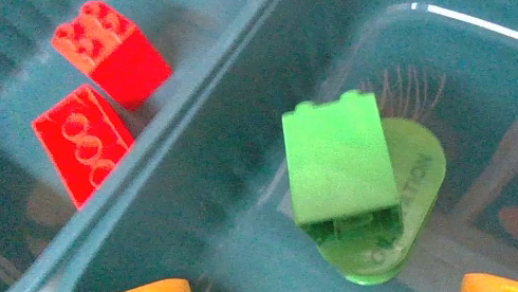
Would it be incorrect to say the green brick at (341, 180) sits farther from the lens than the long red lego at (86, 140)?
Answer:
Yes
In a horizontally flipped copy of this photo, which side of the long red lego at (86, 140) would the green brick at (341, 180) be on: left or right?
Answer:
Left
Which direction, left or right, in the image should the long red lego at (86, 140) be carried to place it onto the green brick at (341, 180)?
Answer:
Right
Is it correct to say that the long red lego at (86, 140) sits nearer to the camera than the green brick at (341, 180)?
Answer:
No
